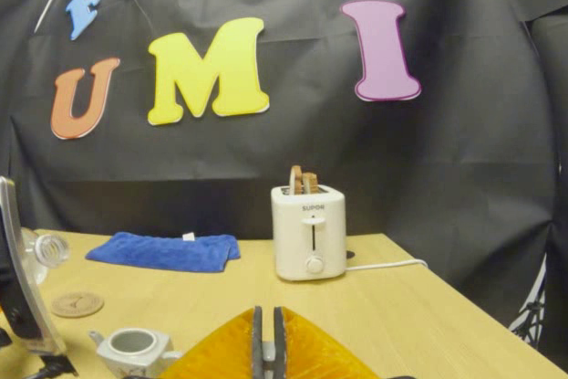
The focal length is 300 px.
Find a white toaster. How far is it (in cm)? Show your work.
Location: (308, 216)
Opposite edges: (273, 233), (344, 231)
Apparent size = √((344 − 273)² + (233 − 231)²) = 71 px
True size ≈ 12.3 cm
Depth = focal length × true size / apparent size = 300 × 12.3 / 71 = 52.0 cm
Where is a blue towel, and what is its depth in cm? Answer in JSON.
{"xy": [199, 255], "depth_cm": 64.4}
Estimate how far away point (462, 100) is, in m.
0.588
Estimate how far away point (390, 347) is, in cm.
27.6
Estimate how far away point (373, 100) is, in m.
0.646
